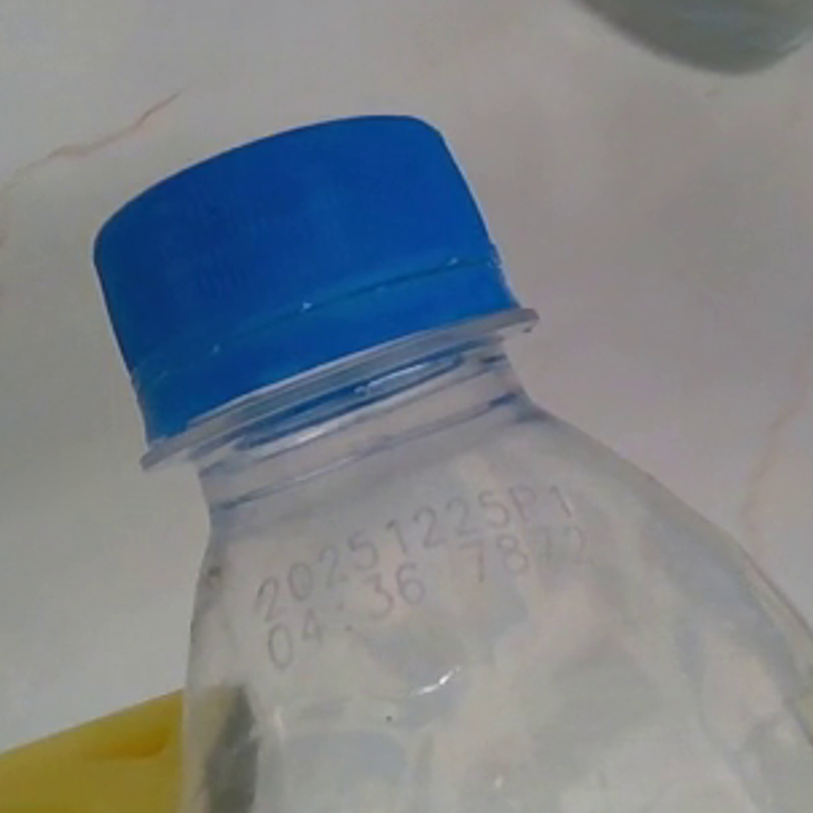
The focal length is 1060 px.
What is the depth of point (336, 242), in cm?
7.3
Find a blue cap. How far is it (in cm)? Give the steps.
Position in the image: (326, 242)
Opposite edges: (113, 327), (467, 195)
Apparent size = √((467 − 113)² + (327 − 195)²) = 378 px
Physical size ≈ 2.8 cm
Distance from the camera = focal length × physical size ÷ apparent size = 1060 × 2.8 ÷ 378 = 7.9 cm
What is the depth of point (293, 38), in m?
0.362
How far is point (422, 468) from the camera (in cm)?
7.3
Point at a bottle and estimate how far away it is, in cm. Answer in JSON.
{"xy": [516, 739], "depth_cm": 6.1}
